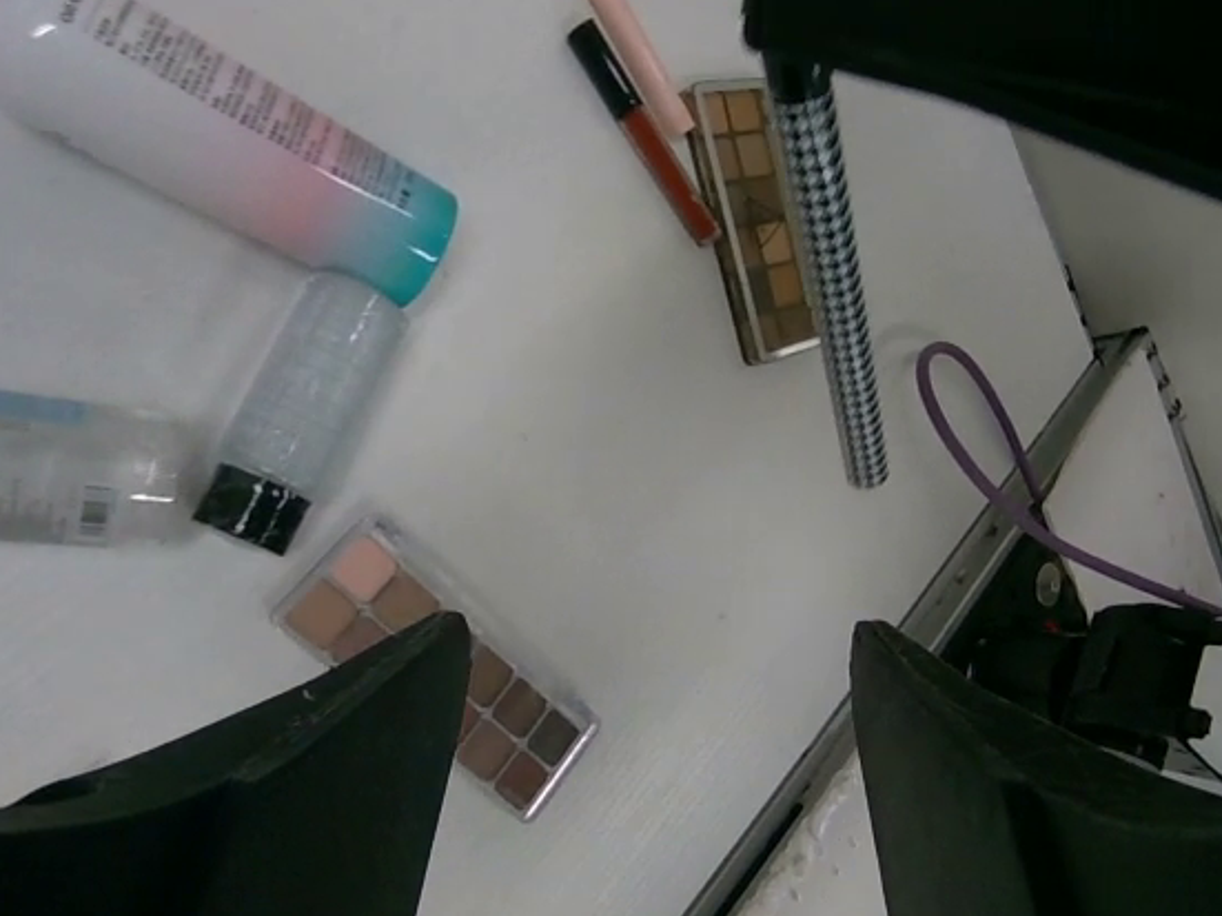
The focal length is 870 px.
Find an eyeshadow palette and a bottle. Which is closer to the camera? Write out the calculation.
Eyeshadow palette: at (732, 138), depth ≈ 40.1 cm
Bottle: at (92, 67), depth ≈ 22.4 cm
Depths: 22.4 < 40.1
Closer to the camera: bottle
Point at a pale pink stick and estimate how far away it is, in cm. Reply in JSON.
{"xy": [655, 78], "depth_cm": 37.3}
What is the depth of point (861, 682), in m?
0.140
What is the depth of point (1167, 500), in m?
0.693
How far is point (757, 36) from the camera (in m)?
0.110
